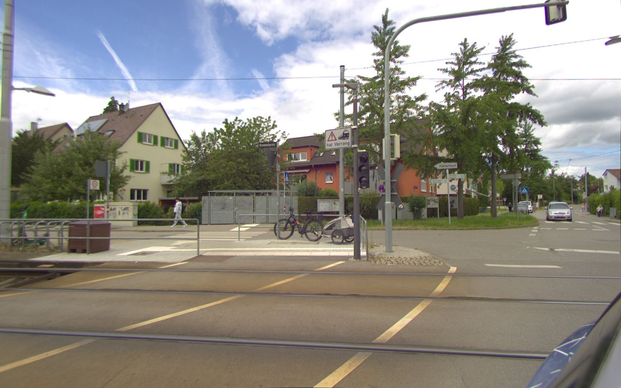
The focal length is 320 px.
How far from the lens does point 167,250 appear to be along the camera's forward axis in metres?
9.51

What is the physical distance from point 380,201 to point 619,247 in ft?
22.5

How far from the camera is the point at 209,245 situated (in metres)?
10.4

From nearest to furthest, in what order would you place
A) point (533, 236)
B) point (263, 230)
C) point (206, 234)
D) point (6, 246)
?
point (6, 246) < point (533, 236) < point (206, 234) < point (263, 230)

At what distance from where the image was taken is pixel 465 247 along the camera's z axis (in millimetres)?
9592

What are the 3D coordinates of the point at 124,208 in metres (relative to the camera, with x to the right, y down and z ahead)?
(-11.67, 1.14, 20.54)

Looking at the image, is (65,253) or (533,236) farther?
(533,236)

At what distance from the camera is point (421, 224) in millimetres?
17567

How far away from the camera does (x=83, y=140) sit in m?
27.6

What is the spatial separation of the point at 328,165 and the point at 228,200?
17110mm

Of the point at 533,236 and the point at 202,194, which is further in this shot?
the point at 202,194

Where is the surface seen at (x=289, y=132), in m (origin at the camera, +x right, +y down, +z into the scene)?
(-1.47, -4.97, 28.66)

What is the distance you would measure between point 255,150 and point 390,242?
17798mm

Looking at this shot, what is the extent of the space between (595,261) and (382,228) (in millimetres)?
10497

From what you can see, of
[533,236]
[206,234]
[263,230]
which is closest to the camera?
[533,236]

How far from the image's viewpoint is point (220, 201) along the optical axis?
2147cm

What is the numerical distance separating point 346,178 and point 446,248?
24.1 m

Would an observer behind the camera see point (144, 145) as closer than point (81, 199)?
No

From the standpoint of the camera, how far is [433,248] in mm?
9533

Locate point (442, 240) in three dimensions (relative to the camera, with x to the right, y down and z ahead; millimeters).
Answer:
(4890, 1732, 11534)

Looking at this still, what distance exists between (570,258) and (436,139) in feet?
37.2

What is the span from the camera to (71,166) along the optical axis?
25.0 metres

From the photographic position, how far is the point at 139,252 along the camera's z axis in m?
9.08
